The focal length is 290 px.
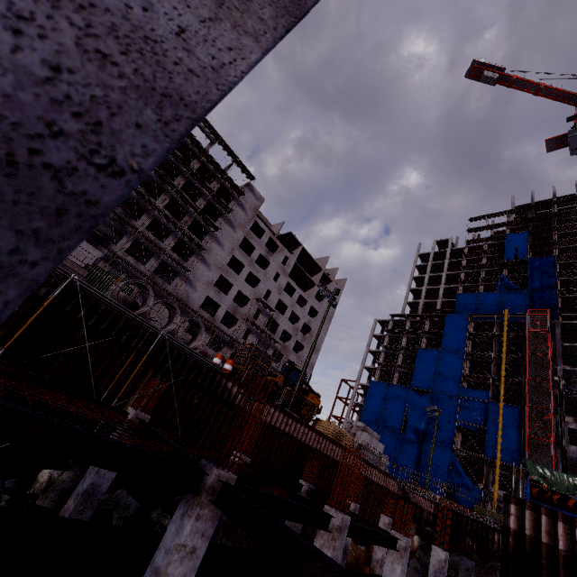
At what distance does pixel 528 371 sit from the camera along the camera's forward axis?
4366 cm

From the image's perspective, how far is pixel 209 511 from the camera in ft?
18.4

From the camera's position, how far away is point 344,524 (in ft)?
28.0

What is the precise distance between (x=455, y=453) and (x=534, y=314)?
2541cm

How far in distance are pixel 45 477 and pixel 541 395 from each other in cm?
5615

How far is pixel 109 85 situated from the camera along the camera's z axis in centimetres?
31

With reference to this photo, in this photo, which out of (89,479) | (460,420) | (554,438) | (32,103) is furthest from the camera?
(460,420)

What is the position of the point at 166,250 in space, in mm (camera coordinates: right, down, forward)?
(-15654, -4910, 36969)

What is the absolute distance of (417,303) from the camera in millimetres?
70812

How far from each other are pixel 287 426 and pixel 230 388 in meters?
5.78

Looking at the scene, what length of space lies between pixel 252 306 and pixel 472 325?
41254 mm

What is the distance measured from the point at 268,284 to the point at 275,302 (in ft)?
11.8

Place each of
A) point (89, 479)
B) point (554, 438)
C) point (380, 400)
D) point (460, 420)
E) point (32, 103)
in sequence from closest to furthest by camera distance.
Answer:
point (32, 103) < point (89, 479) < point (554, 438) < point (460, 420) < point (380, 400)

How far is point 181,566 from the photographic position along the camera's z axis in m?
5.18

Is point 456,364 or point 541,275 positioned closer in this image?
point 456,364

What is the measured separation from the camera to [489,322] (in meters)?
53.2

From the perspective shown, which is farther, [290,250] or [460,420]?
[290,250]

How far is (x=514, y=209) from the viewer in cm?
6744

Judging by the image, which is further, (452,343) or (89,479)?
(452,343)

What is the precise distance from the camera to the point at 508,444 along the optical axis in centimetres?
3978

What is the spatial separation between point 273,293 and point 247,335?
9.26m

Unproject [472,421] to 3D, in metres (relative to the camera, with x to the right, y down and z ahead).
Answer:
(28.24, 20.37, 44.19)

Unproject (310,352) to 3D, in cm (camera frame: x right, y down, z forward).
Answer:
(178, 519, 2323)
